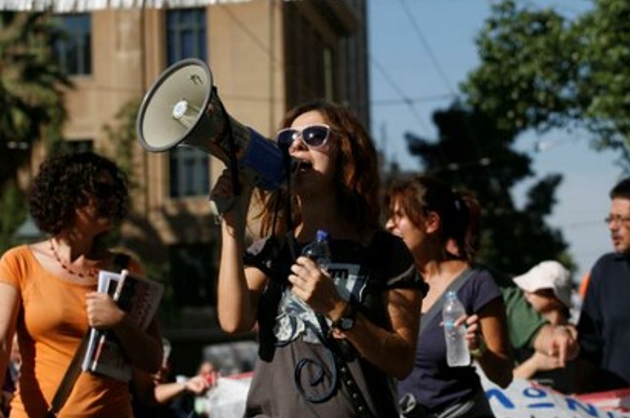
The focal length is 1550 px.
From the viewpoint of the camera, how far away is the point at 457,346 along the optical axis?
603 centimetres

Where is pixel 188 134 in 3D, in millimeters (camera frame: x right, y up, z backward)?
(-308, 181, -3768)

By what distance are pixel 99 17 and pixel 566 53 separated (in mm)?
25343

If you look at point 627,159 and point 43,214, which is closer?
point 43,214

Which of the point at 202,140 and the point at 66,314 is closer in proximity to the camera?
the point at 202,140

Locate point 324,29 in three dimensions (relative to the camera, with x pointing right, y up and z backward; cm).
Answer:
(37, 664, -5748)

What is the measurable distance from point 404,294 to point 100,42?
147 feet

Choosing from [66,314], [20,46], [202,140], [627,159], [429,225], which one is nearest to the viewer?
[202,140]

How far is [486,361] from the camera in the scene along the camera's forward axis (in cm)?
616

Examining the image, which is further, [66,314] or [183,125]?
[66,314]

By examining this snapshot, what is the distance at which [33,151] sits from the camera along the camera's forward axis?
1525 inches

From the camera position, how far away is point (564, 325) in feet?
25.7

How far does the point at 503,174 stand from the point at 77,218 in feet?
168

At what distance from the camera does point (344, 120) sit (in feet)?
14.7

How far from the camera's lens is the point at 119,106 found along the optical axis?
156 ft

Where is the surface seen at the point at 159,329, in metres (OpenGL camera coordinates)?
(-0.56, -0.43, -5.58)

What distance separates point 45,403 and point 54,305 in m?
0.34

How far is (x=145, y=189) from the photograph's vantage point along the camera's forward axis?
154ft

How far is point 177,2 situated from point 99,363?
5.35 ft

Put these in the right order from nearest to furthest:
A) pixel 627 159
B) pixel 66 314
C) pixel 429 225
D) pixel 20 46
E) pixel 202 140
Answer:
pixel 202 140 → pixel 66 314 → pixel 429 225 → pixel 627 159 → pixel 20 46

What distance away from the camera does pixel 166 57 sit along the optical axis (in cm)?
4828

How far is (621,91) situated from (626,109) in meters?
0.37

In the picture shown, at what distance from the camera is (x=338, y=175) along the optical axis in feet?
14.6
